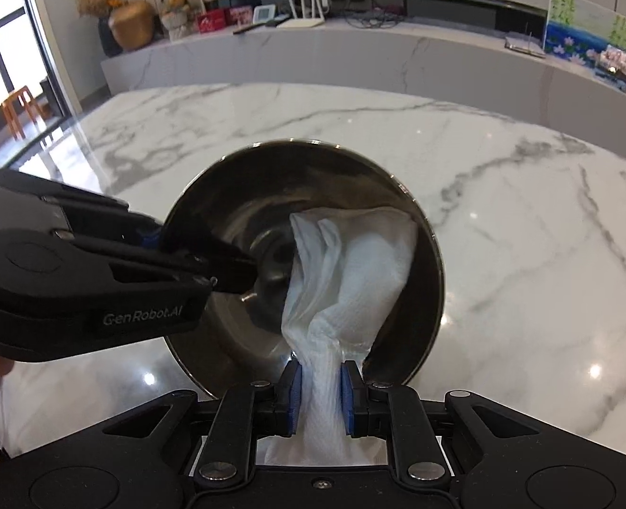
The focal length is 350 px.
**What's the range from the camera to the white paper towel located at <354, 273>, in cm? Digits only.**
13.7

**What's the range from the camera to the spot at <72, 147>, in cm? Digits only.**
51.2

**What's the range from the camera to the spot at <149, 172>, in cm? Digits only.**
37.9

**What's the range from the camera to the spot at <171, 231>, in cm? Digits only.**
14.4

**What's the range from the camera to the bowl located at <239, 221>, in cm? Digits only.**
15.2

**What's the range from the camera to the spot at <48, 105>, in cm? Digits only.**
216.5

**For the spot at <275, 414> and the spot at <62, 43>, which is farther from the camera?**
spot at <62, 43>

